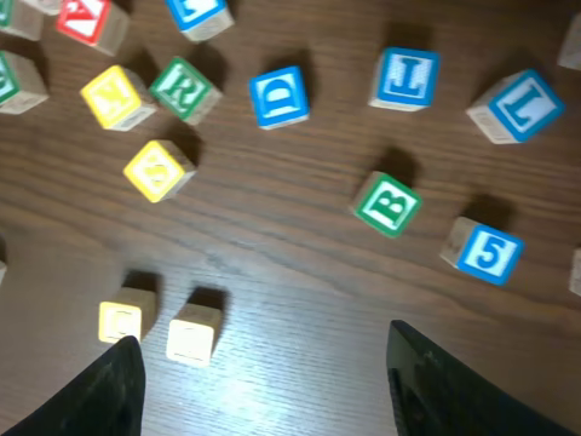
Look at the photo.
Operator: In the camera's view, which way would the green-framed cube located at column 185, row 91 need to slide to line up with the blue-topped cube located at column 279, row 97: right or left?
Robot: right
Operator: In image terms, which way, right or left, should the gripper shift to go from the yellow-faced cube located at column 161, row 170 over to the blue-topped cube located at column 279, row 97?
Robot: right
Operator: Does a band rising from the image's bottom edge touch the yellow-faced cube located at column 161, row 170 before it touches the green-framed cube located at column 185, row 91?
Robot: yes
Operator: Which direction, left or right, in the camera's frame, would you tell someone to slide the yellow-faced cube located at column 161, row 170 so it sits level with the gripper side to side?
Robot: right
